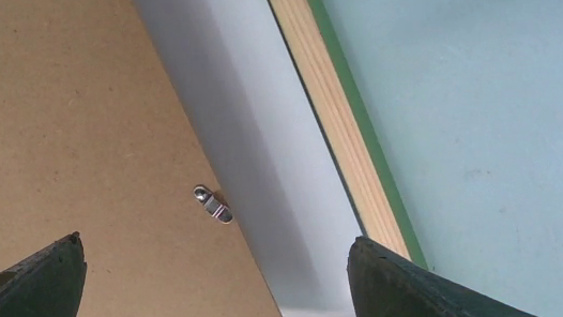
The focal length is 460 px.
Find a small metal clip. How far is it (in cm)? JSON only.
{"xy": [213, 204], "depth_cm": 22.0}
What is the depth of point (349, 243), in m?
0.249
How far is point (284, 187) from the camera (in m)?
0.258
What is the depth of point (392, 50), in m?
0.207
